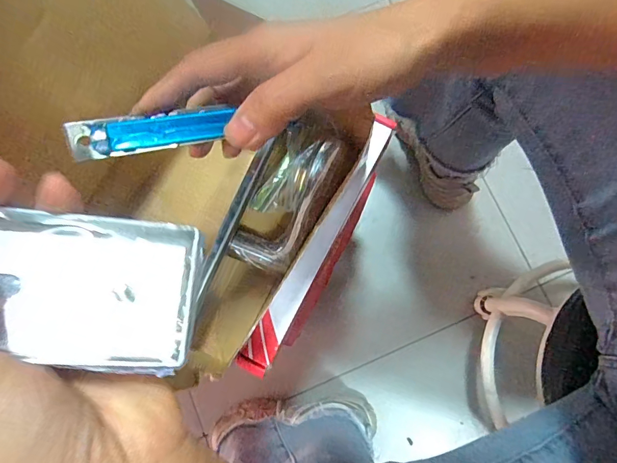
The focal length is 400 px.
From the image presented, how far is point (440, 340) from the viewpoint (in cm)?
66.7

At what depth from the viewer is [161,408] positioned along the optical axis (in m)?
0.130

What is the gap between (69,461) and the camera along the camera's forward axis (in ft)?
0.331

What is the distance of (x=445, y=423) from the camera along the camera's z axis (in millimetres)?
634

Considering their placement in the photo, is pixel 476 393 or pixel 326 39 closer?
pixel 326 39

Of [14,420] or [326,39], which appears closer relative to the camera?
[14,420]

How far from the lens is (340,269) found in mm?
690

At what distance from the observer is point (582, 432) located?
322 millimetres

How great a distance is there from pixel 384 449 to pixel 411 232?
348mm

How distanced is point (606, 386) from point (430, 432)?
339mm

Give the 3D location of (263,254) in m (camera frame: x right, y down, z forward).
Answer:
(-0.036, 0.018, 0.318)

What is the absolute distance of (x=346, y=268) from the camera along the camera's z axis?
0.691 m

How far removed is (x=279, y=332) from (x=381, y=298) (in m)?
0.381

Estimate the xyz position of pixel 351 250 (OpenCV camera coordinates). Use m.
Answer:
(0.074, 0.033, 0.691)

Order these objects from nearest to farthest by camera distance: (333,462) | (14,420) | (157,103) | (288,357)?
1. (14,420)
2. (157,103)
3. (333,462)
4. (288,357)

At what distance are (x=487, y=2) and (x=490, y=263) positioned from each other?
1.831 feet

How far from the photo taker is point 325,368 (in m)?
0.646

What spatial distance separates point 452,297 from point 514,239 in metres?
0.141

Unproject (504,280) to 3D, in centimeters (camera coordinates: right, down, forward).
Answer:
(32.5, 8.2, 66.2)

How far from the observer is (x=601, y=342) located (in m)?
0.384

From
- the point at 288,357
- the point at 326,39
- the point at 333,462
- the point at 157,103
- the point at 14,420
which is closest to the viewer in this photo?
the point at 14,420

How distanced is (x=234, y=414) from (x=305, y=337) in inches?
6.16
